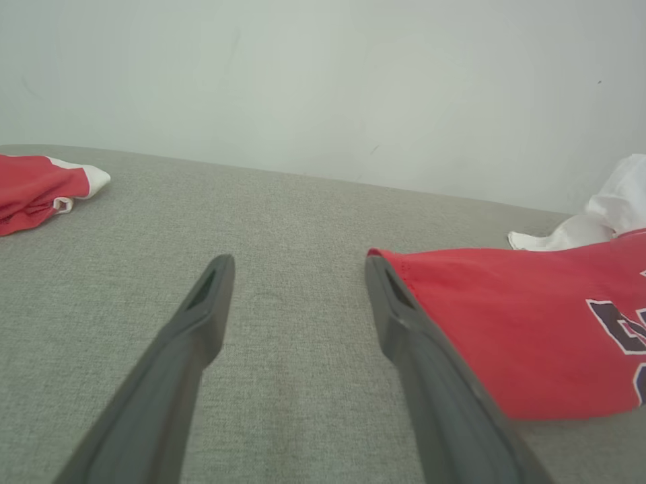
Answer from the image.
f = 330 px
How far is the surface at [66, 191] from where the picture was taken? About 0.249 m.
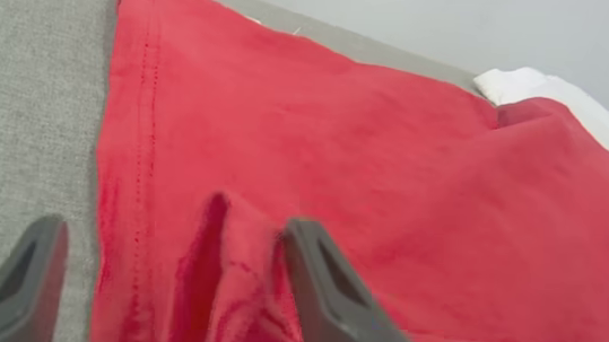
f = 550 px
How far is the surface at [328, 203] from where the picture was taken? About 0.206 m.
